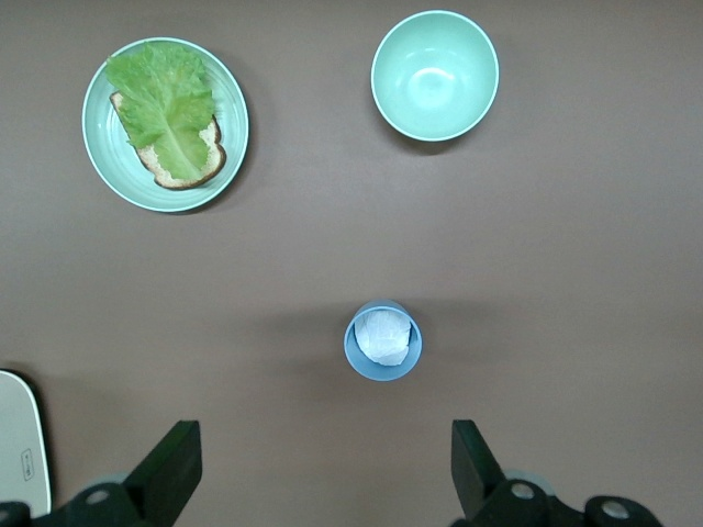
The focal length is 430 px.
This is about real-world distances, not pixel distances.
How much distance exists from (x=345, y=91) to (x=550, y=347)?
15.98 inches

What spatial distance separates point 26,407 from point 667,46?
904 mm

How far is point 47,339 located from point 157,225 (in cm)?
21.9

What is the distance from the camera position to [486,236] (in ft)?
1.712

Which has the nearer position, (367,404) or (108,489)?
(108,489)

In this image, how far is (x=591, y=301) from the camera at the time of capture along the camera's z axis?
52.6 centimetres

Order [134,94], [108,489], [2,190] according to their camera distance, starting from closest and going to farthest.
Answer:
1. [108,489]
2. [134,94]
3. [2,190]

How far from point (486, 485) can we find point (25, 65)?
0.676 meters

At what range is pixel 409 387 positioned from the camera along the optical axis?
54.9 cm

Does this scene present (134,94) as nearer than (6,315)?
Yes

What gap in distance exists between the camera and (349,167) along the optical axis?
0.519m

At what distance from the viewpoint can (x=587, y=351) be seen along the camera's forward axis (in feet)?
1.750

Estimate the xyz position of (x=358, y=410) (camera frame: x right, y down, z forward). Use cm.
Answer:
(0.5, 18.5, 55.5)

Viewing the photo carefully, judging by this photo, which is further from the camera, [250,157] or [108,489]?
[250,157]

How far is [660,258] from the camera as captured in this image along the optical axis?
1.694 ft

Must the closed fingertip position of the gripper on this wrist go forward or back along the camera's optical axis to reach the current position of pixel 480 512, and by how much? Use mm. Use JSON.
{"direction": "back", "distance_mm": 68}

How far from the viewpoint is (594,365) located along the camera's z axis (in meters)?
0.535

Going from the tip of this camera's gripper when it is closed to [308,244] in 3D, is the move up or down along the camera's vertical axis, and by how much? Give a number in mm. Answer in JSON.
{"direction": "up", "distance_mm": 92}

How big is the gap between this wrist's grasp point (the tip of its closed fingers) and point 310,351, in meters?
0.390

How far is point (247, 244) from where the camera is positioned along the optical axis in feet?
1.755

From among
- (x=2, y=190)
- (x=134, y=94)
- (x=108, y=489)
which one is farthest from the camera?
(x=2, y=190)

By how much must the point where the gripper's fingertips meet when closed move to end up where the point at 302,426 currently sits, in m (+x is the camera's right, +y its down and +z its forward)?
(-0.059, 0.147, 0.396)

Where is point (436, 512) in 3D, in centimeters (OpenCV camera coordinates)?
(11.0, 32.7, 56.7)

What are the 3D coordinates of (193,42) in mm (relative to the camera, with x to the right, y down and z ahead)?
(-195, -273, 510)

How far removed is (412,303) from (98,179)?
0.426 meters

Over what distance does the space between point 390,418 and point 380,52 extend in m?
0.441

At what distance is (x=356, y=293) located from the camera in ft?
1.762
